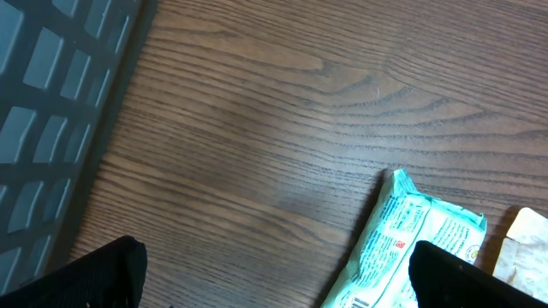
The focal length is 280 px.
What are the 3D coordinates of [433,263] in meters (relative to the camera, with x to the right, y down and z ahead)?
(0.047, 0.032, 0.082)

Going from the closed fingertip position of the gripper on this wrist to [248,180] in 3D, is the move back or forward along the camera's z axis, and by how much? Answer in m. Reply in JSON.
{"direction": "forward", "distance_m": 0.120}

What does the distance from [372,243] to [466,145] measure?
0.358 feet

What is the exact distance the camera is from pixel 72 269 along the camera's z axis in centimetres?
6.8

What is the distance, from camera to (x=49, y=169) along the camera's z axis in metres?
0.15

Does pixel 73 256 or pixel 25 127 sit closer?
pixel 25 127

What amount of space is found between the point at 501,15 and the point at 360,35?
114mm

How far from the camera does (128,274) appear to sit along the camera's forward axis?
0.290 feet

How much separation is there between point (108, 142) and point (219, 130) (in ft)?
0.29

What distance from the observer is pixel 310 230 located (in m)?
0.21

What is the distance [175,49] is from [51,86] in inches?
4.19

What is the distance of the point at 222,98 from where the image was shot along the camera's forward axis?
0.719 feet

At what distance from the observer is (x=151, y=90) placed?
0.22 metres

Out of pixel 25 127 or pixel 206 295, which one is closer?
pixel 25 127

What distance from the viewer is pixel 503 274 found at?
0.678 ft

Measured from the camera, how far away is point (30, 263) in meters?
0.16

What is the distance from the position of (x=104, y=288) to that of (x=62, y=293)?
16 mm

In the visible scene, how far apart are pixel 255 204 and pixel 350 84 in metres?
0.12

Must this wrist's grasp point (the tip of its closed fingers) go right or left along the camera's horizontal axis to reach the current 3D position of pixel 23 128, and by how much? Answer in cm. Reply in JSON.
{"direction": "left", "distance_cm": 11.4}

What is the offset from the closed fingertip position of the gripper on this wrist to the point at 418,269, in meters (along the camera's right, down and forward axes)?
(0.048, 0.004, -0.004)

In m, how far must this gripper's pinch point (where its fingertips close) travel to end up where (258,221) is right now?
0.12

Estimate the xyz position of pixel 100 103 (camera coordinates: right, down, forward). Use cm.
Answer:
(-11.3, -3.3, 17.9)

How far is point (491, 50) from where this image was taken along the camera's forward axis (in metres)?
0.22

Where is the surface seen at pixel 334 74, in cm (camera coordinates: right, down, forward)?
(4.7, -6.4, 21.9)
